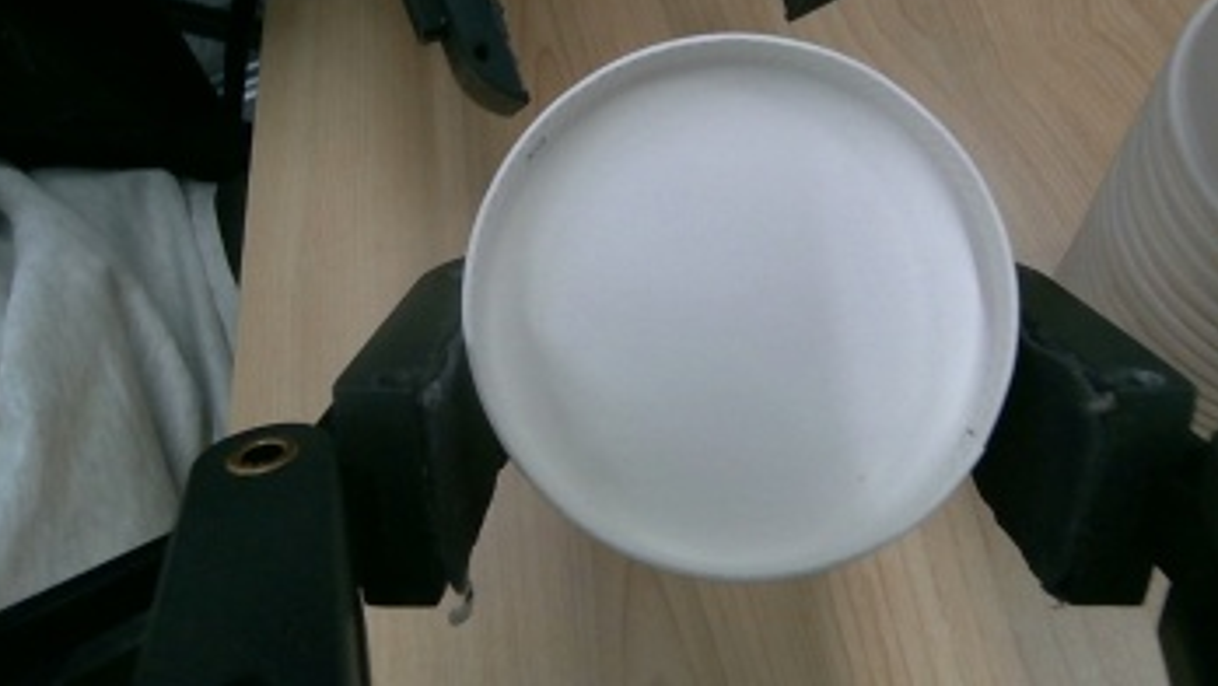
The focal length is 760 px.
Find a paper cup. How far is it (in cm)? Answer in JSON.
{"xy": [740, 285], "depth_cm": 7.9}
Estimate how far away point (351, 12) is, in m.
0.329
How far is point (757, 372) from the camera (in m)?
0.077
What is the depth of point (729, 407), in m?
0.077
